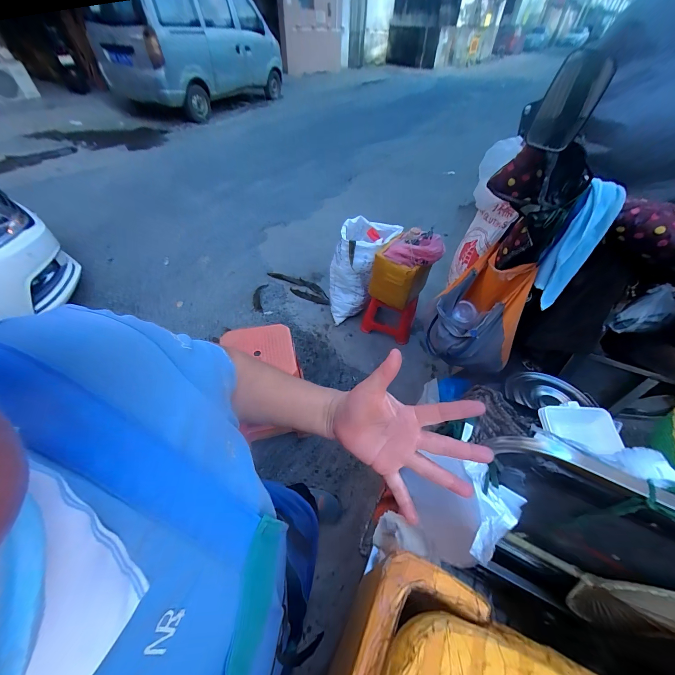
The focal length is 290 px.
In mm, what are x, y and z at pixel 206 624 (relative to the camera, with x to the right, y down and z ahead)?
(-84, 185, 185)

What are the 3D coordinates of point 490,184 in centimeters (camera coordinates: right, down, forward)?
(43.3, -43.3, 81.1)

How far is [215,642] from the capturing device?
18.8 cm

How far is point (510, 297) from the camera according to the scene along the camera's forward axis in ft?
2.986

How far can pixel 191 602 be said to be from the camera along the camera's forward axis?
18.0 centimetres

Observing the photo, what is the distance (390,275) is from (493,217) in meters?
0.569

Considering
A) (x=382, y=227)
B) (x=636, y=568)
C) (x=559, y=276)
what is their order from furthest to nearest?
(x=382, y=227) → (x=559, y=276) → (x=636, y=568)

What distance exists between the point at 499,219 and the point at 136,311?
2.459 m

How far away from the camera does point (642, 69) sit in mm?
1073

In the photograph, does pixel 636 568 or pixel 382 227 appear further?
pixel 382 227

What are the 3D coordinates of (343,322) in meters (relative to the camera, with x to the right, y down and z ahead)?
(0.042, -0.100, 1.900)

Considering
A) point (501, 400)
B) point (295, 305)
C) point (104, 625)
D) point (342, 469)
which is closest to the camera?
point (104, 625)

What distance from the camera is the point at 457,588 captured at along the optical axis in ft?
1.146

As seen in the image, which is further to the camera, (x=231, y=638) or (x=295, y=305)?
(x=295, y=305)

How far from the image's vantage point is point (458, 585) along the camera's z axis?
35.1 cm

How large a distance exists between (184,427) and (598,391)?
1.439 m

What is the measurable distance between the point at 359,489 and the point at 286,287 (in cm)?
148.3

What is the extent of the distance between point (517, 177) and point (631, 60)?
2.963 feet

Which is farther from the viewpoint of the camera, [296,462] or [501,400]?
[296,462]

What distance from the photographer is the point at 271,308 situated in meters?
1.971

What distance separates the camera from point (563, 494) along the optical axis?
39.3cm

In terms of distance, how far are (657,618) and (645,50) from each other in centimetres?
169.5

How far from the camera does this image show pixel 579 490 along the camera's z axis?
1.227 feet
